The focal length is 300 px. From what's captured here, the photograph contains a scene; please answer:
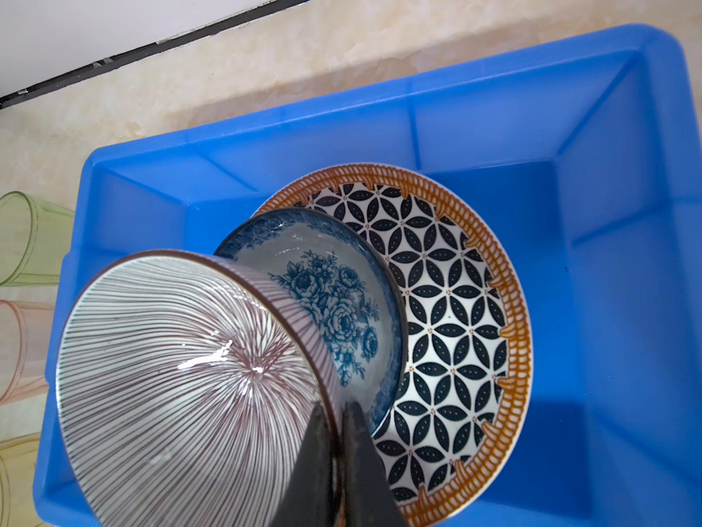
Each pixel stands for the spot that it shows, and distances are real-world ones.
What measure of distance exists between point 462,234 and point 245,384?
141mm

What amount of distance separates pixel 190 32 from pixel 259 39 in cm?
13.2

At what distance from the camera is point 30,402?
0.34m

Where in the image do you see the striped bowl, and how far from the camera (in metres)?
[182, 373], 0.135 metres

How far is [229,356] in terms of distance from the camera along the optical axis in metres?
0.14

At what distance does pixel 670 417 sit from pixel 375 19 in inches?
12.91

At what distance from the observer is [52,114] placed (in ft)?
1.34

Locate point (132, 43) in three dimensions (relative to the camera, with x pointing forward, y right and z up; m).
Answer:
(0.384, -0.306, 0.287)

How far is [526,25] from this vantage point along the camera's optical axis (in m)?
0.23

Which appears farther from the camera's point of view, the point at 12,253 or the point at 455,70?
the point at 12,253

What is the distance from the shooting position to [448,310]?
0.19 metres

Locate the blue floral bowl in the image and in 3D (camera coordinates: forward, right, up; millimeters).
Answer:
[327, 292], at (187, -15, -17)

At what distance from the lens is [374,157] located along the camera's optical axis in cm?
20.9

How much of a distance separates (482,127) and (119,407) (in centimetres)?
22.8

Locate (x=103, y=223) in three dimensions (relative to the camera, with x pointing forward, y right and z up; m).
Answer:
(0.225, -0.199, 0.030)

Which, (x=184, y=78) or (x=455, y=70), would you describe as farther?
(x=184, y=78)

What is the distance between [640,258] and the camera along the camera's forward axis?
0.14 meters

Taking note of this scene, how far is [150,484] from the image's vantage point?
0.12 metres

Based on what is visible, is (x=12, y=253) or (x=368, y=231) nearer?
(x=368, y=231)
